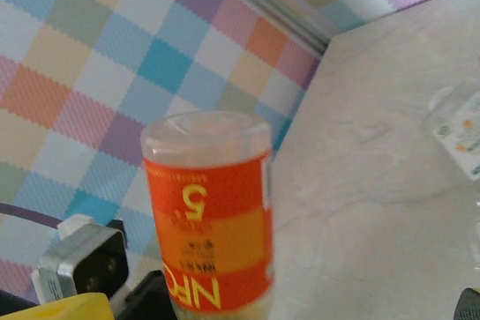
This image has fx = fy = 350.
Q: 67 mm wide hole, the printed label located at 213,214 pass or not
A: yes
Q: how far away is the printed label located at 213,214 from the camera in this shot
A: 142 mm
